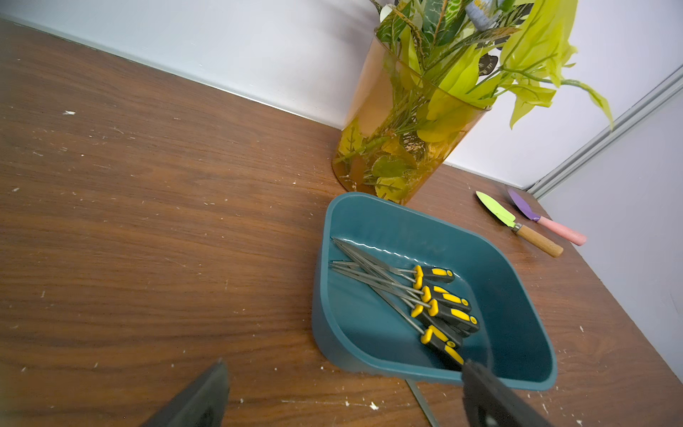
Query: How far from the camera would you say the point at (x=310, y=42) is in cm? Reply in plain English.
Result: The point at (x=310, y=42) sits 37.9 centimetres from the camera.
Query: How far from the camera would you say the purple scoop seen at (x=542, y=219) is in cm? Reply in plain English.
Result: The purple scoop seen at (x=542, y=219) sits 59.2 centimetres from the camera.
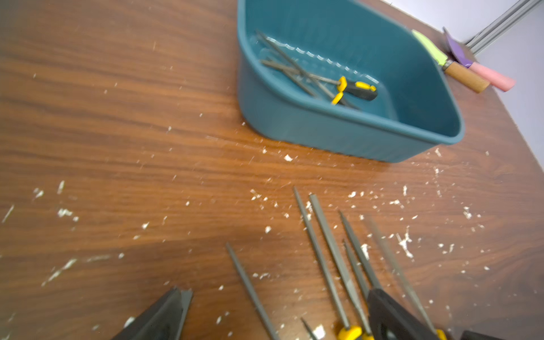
Query: How far from the camera would you say the file shafts seen at (x=335, y=249) is in cm? Reply in plain English.
Result: The file shafts seen at (x=335, y=249) sits 17.2 centimetres from the camera.
Query: How far from the camera would you say the point at (x=472, y=242) is in cm? Reply in plain English.
Result: The point at (x=472, y=242) sits 25.7 centimetres from the camera.
